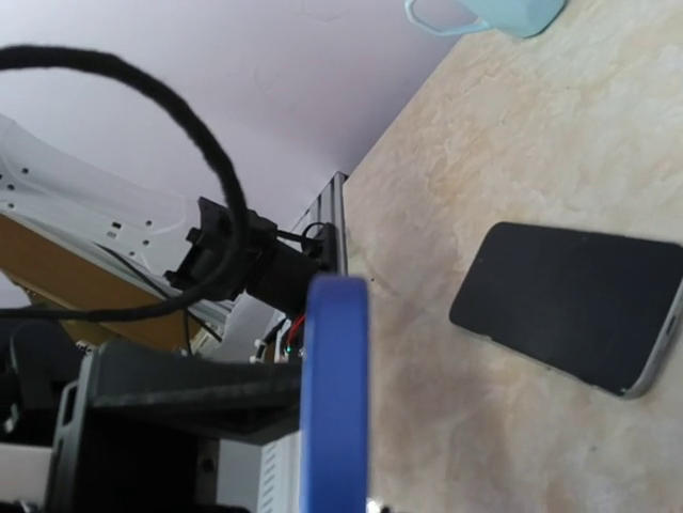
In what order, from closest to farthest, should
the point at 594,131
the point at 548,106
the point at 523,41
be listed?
the point at 594,131, the point at 548,106, the point at 523,41

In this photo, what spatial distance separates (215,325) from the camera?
819mm

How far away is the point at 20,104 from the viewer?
0.66 meters

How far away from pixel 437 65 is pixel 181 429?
1.877 ft

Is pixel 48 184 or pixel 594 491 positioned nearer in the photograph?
pixel 594 491

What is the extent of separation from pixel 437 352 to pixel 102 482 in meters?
0.23

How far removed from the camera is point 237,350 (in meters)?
0.70

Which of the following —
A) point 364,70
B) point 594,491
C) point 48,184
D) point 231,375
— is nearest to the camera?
point 231,375

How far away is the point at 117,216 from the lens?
42.7 centimetres

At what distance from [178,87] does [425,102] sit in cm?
30.7

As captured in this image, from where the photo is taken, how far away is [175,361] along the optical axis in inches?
5.79

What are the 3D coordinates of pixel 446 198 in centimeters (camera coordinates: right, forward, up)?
(8.8, 42.7, 4.7)

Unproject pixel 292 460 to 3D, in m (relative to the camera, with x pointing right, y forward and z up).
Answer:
(-0.035, 0.419, -0.162)

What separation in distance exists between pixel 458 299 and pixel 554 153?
0.11m

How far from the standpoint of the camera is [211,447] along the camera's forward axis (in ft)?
0.62

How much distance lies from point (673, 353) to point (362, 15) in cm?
52.7

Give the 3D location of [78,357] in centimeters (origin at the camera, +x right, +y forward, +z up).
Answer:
(-12.6, 24.8, -4.9)

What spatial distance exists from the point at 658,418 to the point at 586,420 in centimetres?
3.5

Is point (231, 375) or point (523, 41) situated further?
point (523, 41)

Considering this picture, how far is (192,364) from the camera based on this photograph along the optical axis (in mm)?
144

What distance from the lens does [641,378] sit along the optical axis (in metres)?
0.20

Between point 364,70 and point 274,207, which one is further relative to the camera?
point 274,207

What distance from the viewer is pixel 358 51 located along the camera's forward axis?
0.63m
